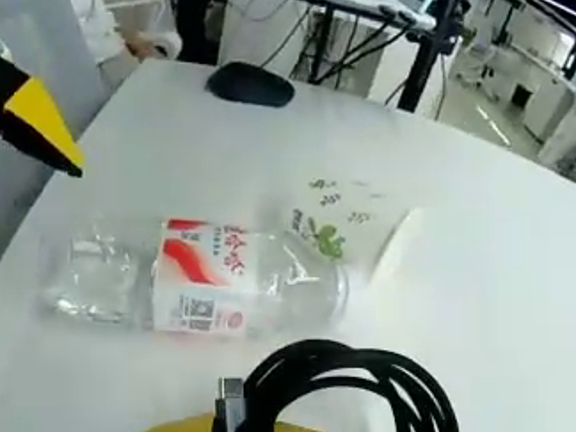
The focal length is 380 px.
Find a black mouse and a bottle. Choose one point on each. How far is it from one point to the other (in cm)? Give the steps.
Black mouse: at (239, 80), depth ~ 39.7 cm
Bottle: at (191, 276), depth ~ 17.2 cm
Difference in the image plane ~ 20.6 cm
Depth difference = 39.7 - 17.2 = 22.5 cm
Total distance = sqrt(difference in the image plane**2 + depth difference**2) = sqrt(20.6**2 + 22.5**2) = 30.5 cm
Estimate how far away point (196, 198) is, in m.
0.285
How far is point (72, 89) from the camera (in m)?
0.325
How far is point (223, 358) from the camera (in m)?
0.202
